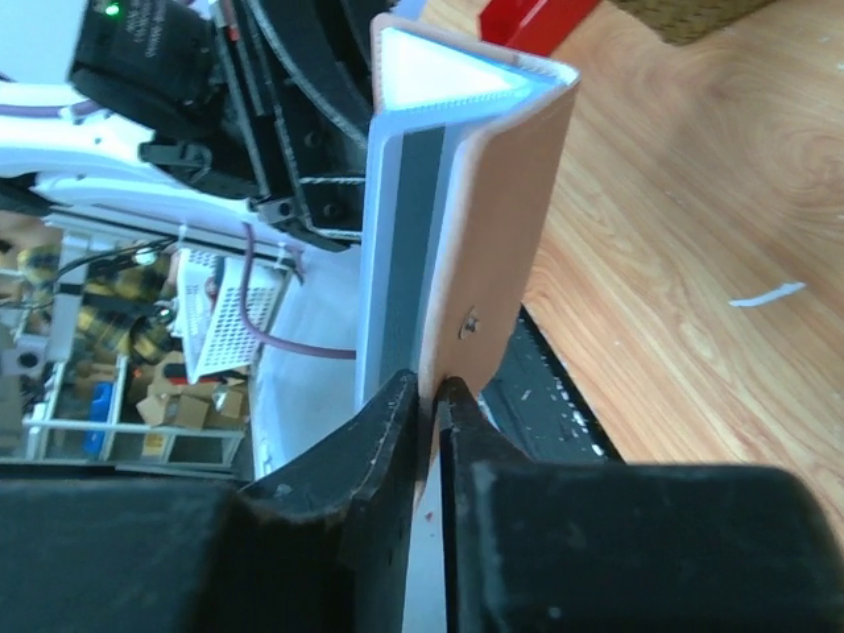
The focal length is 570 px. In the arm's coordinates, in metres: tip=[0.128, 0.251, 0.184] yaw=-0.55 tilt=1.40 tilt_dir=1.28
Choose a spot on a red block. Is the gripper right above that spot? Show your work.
Red block: pixel (540, 33)
Where the gripper would land: (776, 438)
Gap right in the picture ≈ -0.091 m
Gap up in the picture ≈ 0.297 m
Picture right, in the arm's axes = (cos(yaw), sin(yaw)) = (cos(-0.55), sin(-0.55)) = (0.853, -0.523)
Picture up, in the arm's axes = (-sin(yaw), cos(yaw)) = (0.523, 0.853)
Move = gap right × picture right + gap up × picture up = -0.091 × (0.853, -0.523) + 0.297 × (0.523, 0.853) = (0.078, 0.301) m
Target = tip + move = (0.128, 0.251) + (0.078, 0.301) = (0.206, 0.552) m
Length of the move = √(0.078² + 0.301²) = 0.311 m
Lined up (within 0.02 m)? 0.311 ≥ 0.02, so no
